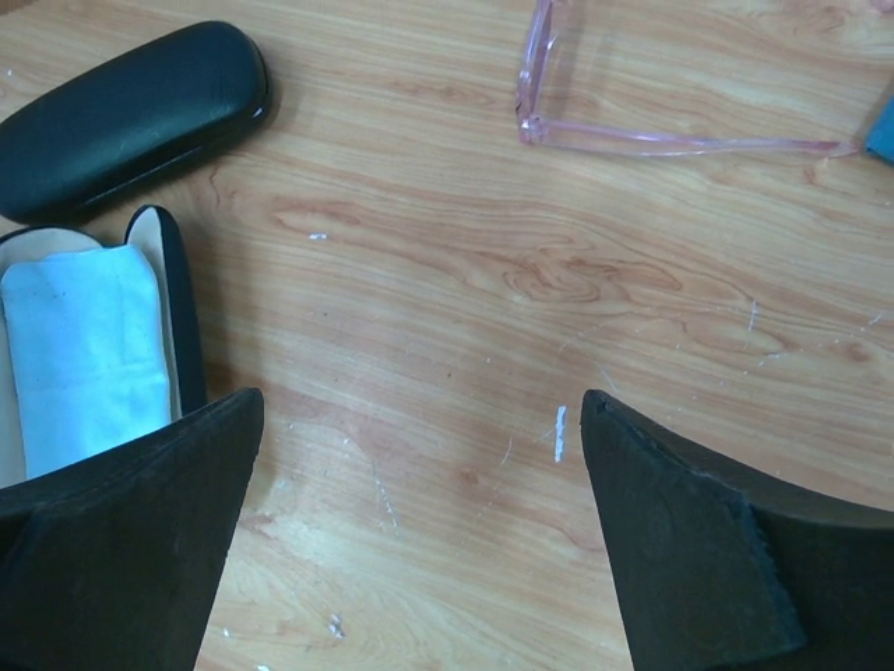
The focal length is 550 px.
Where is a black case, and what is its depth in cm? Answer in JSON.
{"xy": [159, 108], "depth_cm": 26.3}
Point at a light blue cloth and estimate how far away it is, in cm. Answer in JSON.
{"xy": [81, 311], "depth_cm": 27.8}
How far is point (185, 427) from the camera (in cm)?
11.1
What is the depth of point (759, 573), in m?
0.066
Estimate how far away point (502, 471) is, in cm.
25.8
